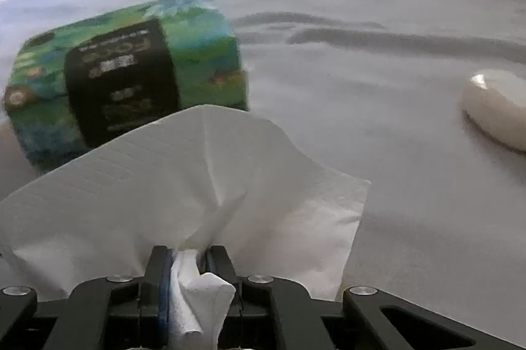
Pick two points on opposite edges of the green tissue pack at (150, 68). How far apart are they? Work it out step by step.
Real size ≈ 12.6 cm
Opposite edges: (6, 112), (237, 42)
Apparent size = sqrt((237 - 6)^2 + (112 - 42)^2) = 241 px
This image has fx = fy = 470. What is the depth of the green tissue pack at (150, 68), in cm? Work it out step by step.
Depth = focal length * real size / apparent size = 470 * 12.6 / 241 = 24.6 cm
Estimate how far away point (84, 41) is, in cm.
26.6
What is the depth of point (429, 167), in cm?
20.5
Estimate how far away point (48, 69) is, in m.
0.246
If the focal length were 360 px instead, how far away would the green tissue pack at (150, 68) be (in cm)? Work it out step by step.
Depth = focal length * real size / apparent size = 360 * 12.6 / 241 = 18.8 cm
